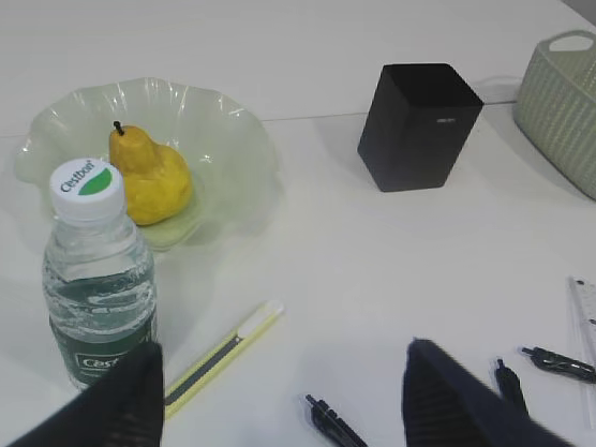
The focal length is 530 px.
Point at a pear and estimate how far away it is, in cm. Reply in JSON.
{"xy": [158, 181], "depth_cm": 42.9}
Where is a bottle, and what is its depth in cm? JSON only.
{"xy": [98, 265], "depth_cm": 26.3}
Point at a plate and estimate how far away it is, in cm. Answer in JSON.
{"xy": [224, 144], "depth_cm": 51.7}
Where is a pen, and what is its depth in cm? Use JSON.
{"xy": [331, 426], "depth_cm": 35.6}
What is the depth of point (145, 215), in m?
0.440
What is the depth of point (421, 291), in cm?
45.9
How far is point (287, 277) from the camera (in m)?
0.449
